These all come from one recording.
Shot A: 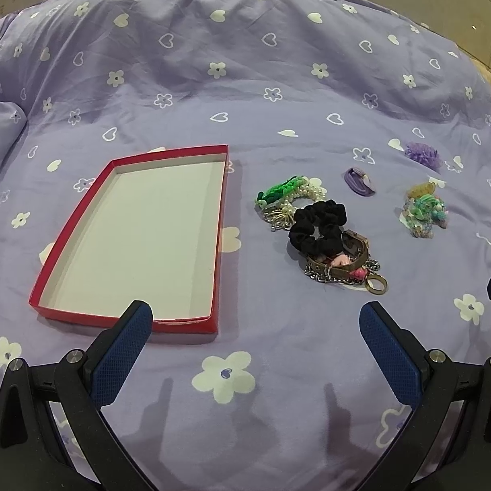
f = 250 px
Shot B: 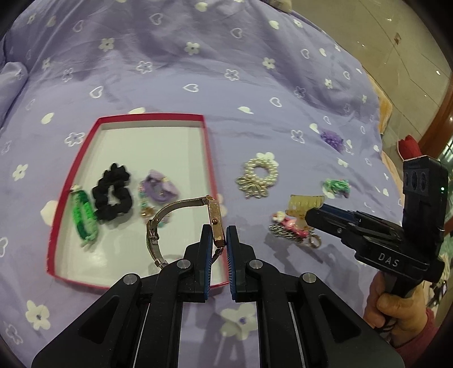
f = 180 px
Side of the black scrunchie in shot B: left.
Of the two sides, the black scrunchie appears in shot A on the right.
